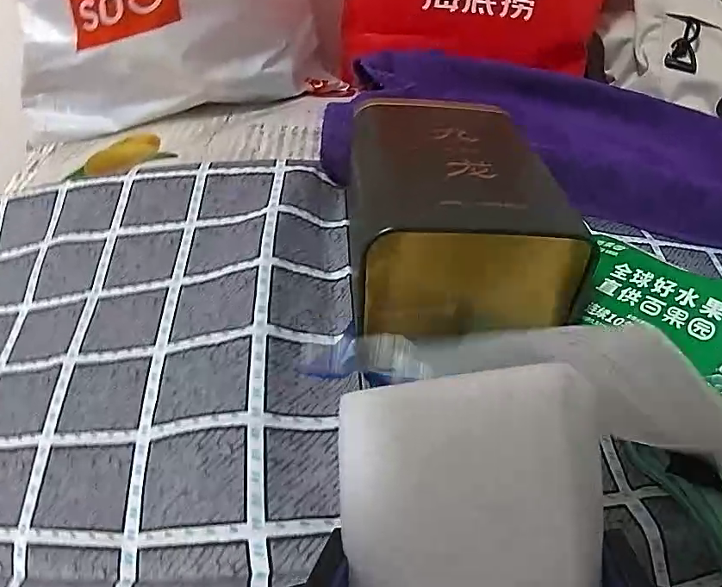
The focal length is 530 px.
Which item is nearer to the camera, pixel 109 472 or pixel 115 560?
pixel 115 560

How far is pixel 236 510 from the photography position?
0.479 ft

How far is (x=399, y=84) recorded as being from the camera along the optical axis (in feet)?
1.142

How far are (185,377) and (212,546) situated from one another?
0.222 ft

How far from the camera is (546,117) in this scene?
16.22 inches

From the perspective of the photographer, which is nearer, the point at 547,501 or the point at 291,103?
the point at 547,501

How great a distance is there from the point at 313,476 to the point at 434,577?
77 mm

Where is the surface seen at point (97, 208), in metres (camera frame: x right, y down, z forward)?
(-0.145, -0.052, 0.263)

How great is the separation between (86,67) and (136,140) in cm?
7.7

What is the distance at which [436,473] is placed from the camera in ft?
0.301

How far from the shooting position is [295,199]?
10.44 inches

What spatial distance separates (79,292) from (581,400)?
8.93 inches

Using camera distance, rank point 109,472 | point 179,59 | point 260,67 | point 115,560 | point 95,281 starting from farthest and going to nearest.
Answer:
point 260,67 > point 179,59 > point 95,281 > point 109,472 > point 115,560

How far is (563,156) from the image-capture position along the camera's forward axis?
0.268m

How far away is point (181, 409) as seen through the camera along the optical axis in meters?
0.177

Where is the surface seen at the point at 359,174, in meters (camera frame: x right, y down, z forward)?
(-0.002, -0.044, 0.194)

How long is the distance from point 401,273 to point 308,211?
10.7 centimetres

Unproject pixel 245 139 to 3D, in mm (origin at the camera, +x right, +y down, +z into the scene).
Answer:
(-85, -112, 364)

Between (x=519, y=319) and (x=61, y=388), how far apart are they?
0.592 feet

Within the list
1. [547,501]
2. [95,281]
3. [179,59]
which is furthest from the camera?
[179,59]

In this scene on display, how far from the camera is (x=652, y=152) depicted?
0.385 meters

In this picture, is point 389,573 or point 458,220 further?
point 458,220

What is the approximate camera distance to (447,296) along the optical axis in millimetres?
178
